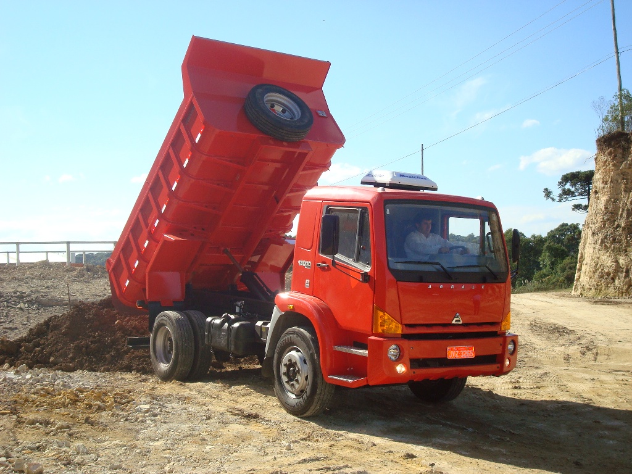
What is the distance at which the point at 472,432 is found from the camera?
6.39 m

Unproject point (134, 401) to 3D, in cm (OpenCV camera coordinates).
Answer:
(-210, 190, 700)

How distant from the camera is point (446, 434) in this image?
625 centimetres

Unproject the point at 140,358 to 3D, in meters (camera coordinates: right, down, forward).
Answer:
(-2.92, 2.02, 10.05)

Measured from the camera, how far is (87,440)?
5488 millimetres

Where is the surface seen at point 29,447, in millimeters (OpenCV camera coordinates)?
(-2409, 1775, 5094)

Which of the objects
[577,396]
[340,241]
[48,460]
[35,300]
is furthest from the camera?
[35,300]

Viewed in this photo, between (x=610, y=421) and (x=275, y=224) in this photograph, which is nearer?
(x=610, y=421)

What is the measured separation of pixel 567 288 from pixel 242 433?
24.0 meters

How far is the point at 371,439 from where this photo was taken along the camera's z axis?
19.5 ft

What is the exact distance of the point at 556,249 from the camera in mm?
33625

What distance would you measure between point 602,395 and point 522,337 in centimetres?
510

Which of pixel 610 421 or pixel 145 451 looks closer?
pixel 145 451

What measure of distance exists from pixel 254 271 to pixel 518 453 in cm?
527

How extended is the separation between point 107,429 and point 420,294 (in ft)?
10.9

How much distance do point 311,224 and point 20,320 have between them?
10641 mm

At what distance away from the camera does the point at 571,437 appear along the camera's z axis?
627 centimetres

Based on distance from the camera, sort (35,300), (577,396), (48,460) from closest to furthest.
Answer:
(48,460) < (577,396) < (35,300)

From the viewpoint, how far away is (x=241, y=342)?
815 cm

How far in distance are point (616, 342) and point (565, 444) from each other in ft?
23.5

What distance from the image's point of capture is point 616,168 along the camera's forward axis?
20.8m

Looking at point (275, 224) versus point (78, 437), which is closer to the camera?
point (78, 437)

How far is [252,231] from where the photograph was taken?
30.9ft
